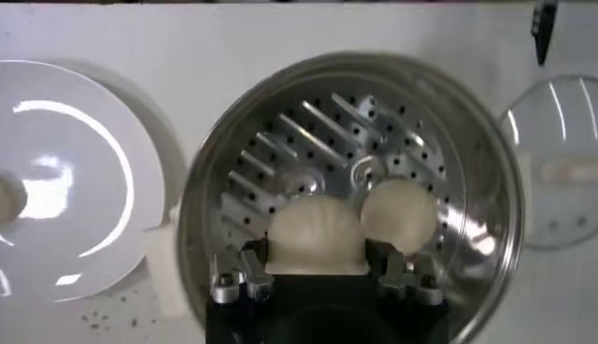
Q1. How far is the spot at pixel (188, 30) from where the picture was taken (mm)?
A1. 411 mm

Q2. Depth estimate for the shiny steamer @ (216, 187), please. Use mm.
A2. 295 mm

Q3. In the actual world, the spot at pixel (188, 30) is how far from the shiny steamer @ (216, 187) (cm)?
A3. 24.8 cm

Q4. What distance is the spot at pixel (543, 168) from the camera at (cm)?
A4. 48.9 cm

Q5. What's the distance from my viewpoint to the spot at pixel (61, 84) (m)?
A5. 0.389 m

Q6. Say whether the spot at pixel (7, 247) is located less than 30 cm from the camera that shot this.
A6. no

